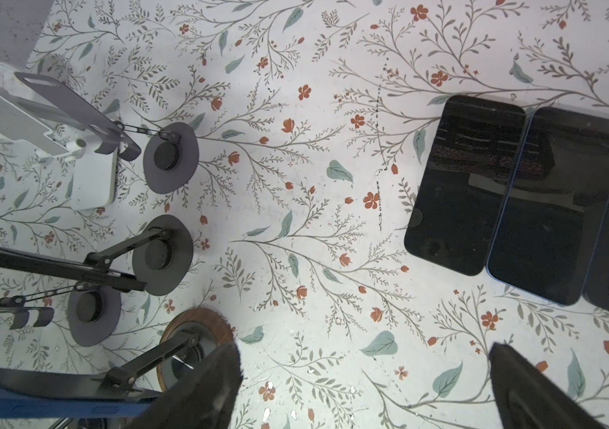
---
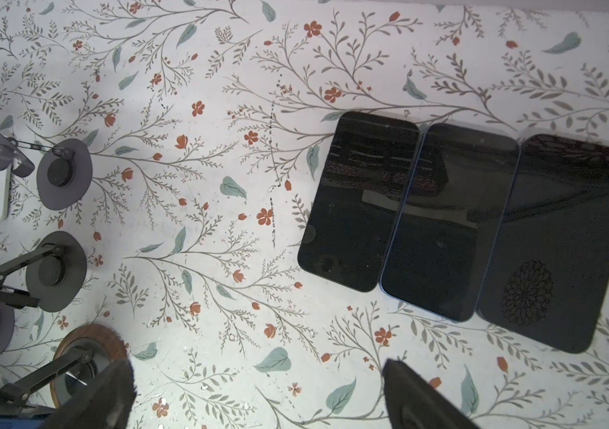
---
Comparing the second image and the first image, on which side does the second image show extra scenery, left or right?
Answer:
right
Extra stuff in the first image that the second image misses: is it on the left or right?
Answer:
left
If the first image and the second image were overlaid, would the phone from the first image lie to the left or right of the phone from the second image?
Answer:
right
